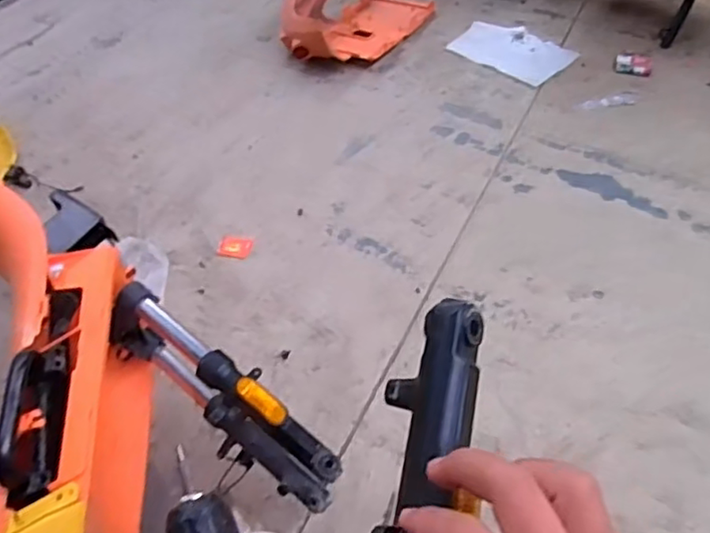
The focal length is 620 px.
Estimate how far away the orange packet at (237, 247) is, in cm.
125.2
